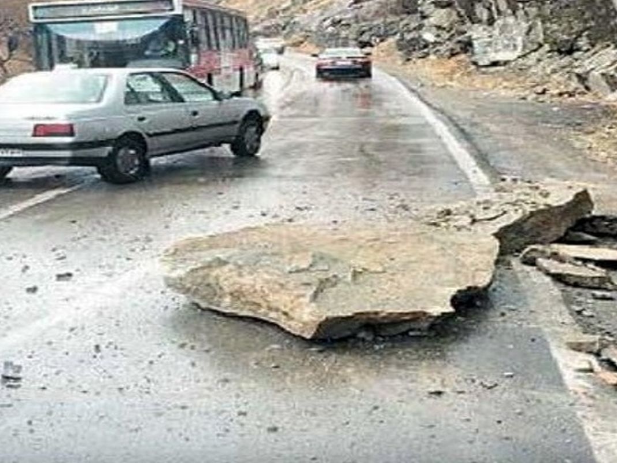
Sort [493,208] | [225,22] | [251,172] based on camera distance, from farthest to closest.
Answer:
[225,22]
[251,172]
[493,208]

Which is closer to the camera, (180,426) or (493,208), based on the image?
(180,426)

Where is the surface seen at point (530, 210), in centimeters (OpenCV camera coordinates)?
(178, -16, 845)

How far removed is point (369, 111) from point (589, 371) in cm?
1842

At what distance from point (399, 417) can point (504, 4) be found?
37.1 m

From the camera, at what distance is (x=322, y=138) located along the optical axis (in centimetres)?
1769

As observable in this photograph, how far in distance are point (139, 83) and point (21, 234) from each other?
13.7 feet

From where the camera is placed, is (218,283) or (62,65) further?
(62,65)

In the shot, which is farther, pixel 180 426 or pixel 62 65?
pixel 62 65

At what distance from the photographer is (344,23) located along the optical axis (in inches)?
2917

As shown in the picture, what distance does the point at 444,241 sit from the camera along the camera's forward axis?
24.9ft

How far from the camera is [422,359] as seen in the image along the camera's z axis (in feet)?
18.7

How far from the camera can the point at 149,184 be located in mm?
12485

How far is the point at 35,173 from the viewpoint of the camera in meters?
13.7

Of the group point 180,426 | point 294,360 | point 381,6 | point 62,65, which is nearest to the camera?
point 180,426

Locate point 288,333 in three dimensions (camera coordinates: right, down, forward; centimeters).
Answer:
(-11, 59, 608)

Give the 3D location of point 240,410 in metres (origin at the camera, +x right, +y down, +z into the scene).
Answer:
(-0.32, 0.84, 4.95)

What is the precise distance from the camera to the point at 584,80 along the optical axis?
93.2ft

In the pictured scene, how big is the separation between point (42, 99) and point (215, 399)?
8.27m

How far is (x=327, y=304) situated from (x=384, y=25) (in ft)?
210

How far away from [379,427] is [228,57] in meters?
24.1

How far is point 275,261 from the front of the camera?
682cm

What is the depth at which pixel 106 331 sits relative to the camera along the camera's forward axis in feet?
20.4
